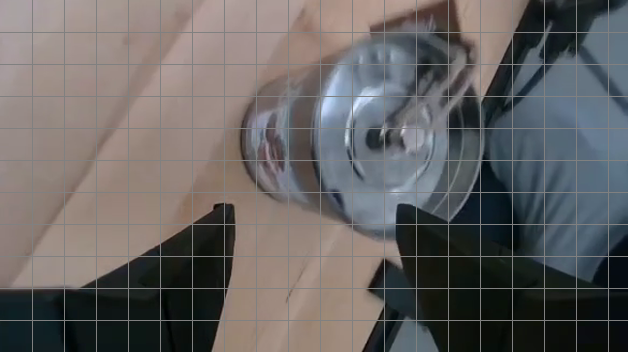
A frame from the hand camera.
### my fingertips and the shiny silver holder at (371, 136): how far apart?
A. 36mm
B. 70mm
A

